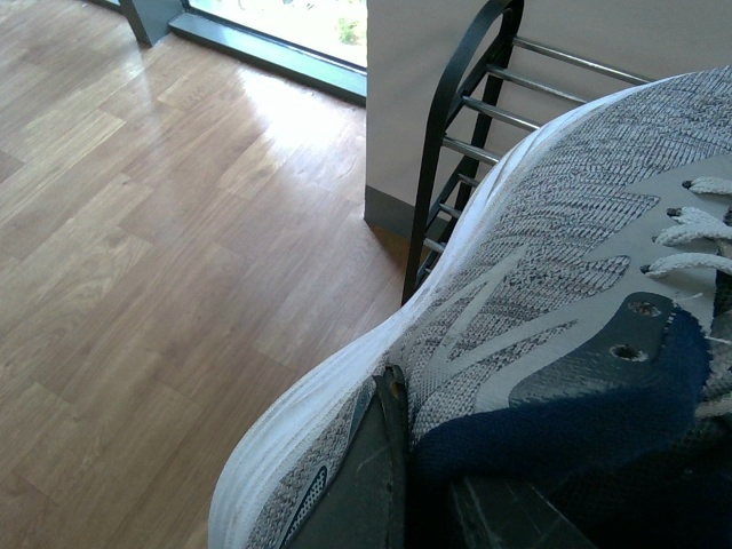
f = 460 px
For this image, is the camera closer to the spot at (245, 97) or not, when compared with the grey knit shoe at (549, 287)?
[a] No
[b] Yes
[a] No
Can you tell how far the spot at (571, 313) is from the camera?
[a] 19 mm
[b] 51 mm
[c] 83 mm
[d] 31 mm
[c] 83 mm
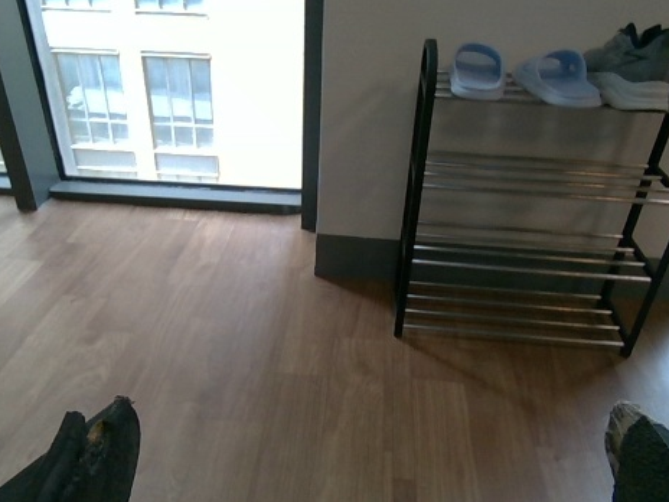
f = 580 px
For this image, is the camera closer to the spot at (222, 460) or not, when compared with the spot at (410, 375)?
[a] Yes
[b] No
[a] Yes
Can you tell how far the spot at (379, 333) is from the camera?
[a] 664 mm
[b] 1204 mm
[b] 1204 mm
